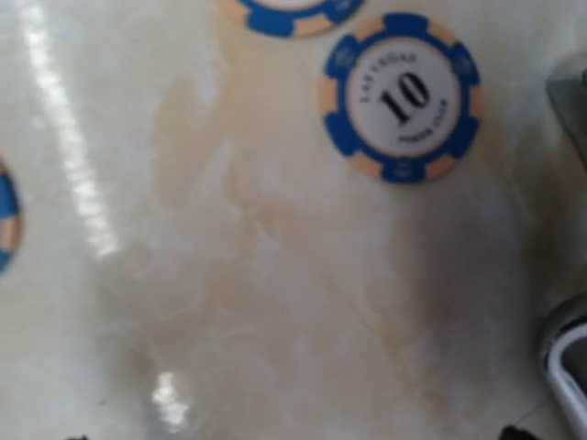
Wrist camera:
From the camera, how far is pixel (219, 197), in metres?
0.108 m
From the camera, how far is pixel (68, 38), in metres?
0.097 m
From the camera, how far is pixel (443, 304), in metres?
0.119 m
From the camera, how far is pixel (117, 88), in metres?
0.101 m
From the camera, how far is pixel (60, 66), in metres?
0.098 m
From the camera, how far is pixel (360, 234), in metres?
0.113 m
